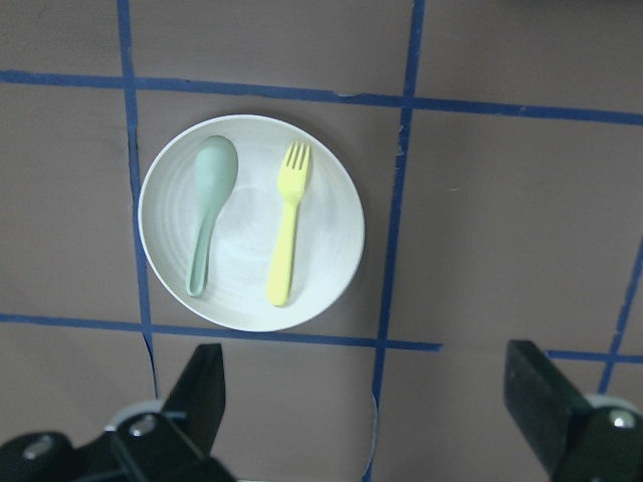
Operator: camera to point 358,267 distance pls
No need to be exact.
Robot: Depth: 0.46m.
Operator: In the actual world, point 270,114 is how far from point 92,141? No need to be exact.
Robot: Roughly 0.16m in a straight line.
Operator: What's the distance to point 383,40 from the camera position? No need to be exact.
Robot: I'd say 0.39m.
